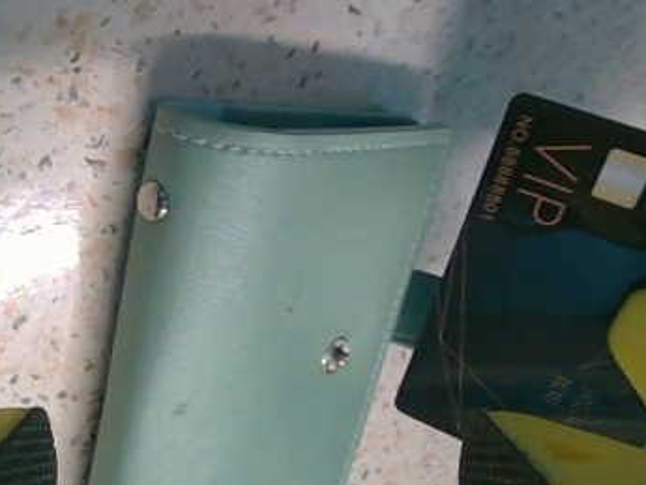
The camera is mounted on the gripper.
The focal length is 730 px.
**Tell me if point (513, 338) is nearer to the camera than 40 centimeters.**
yep

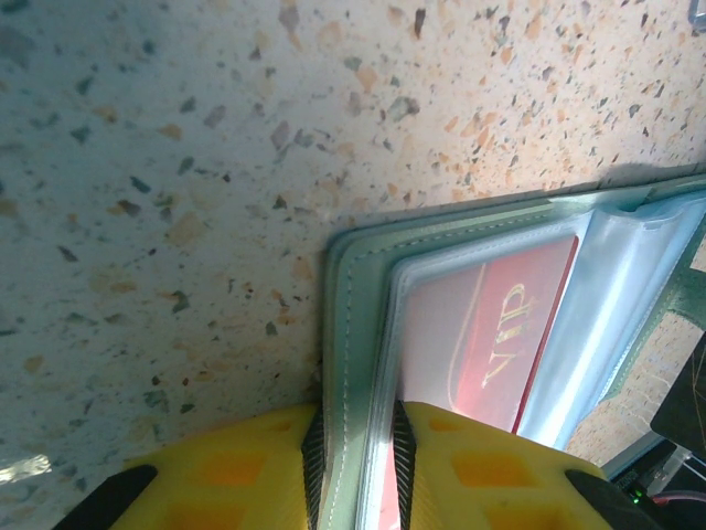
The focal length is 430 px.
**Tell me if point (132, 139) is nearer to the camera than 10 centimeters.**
yep

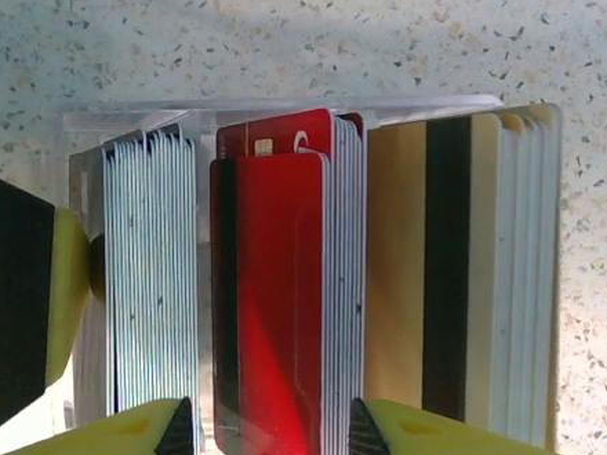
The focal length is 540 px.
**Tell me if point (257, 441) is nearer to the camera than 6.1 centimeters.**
nope

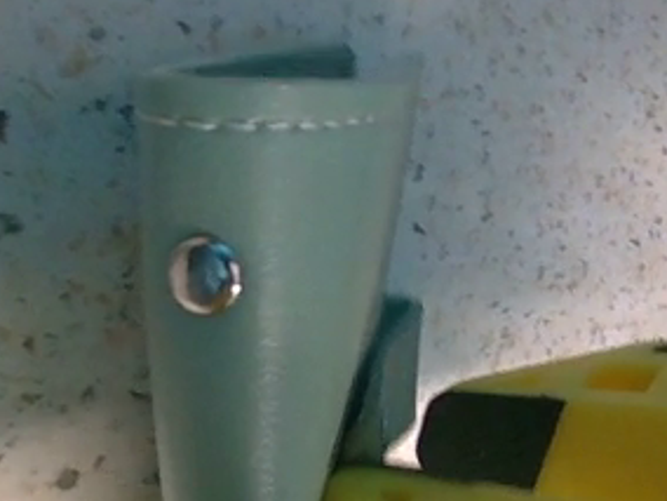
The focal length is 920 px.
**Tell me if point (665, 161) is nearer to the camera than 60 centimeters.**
yep

